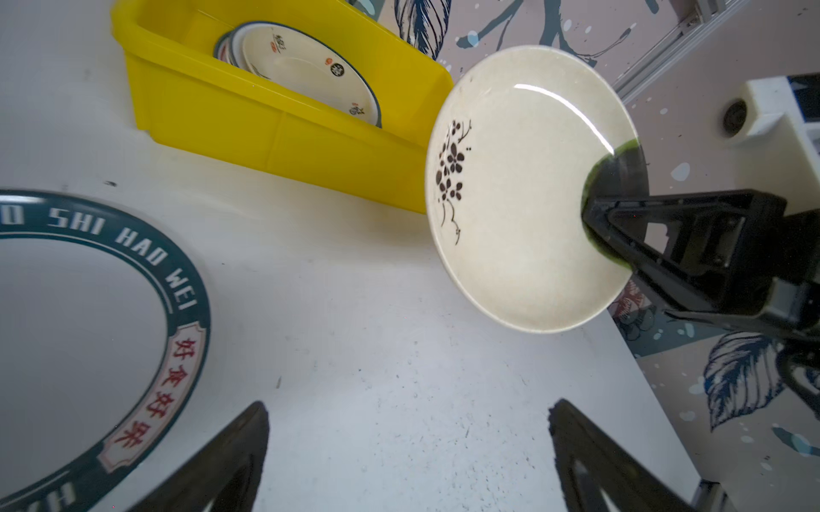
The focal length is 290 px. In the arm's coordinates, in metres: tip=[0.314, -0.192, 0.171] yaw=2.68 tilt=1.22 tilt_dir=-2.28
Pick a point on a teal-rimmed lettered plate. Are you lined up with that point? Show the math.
Teal-rimmed lettered plate: at (186, 284)
Where the gripper would land if lowered straight down: (280, 461)
Error right in the picture ≈ -0.093 m
Error up in the picture ≈ 0.092 m
Picture right, in the arm's axes = (cos(yaw), sin(yaw)) = (cos(2.68), sin(2.68)) = (-0.895, 0.445)
Picture up, in the arm's axes = (-sin(yaw), cos(yaw)) = (-0.445, -0.895)
Move = error right × picture right + error up × picture up = -0.093 × (-0.895, 0.445) + 0.092 × (-0.445, -0.895) = (0.042, -0.124) m
Target = tip + move = (0.314, -0.192) + (0.042, -0.124) = (0.356, -0.316) m
Distance to move = √(0.042² + (-0.124)²) = 0.131 m
Lined up (within 0.02 m)? 0.131 ≥ 0.02, so no
